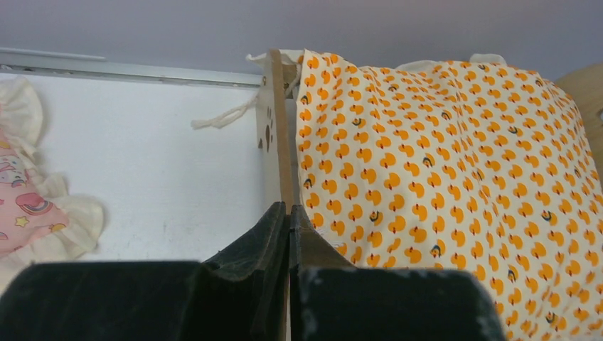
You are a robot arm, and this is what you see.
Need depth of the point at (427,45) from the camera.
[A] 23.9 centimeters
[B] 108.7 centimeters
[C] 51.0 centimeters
[C] 51.0 centimeters
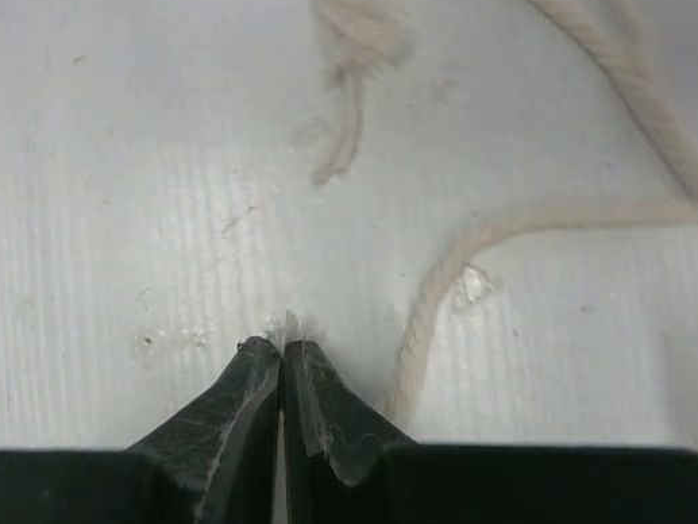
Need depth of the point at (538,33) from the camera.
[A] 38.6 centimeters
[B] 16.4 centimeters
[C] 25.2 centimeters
[B] 16.4 centimeters
